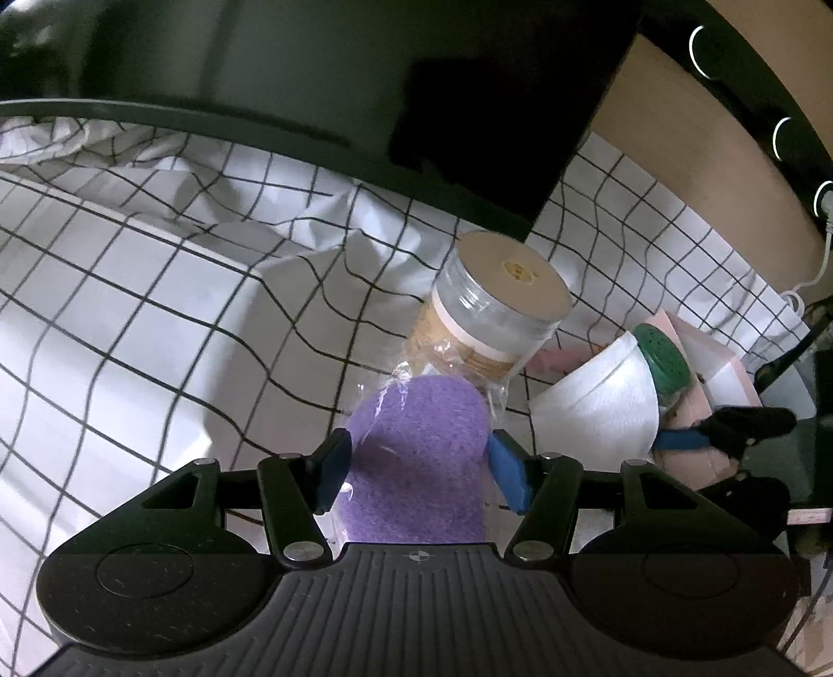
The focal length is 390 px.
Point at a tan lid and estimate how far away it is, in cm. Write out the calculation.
Location: (504, 266)
Opposite edges: (461, 239), (570, 309)
Size in pixels = sqrt((570 - 461)**2 + (309 - 239)**2) = 130 px
Real size ~ 7.2 cm
Depth = focal length * real size / size in pixels = 390 * 7.2 / 130 = 21.6 cm
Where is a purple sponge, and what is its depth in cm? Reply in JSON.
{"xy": [420, 440], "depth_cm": 14.9}
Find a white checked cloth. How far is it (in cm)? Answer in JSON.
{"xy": [198, 297], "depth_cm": 18.1}
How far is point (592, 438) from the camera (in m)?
0.267
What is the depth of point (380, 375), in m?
0.251
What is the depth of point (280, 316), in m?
0.215
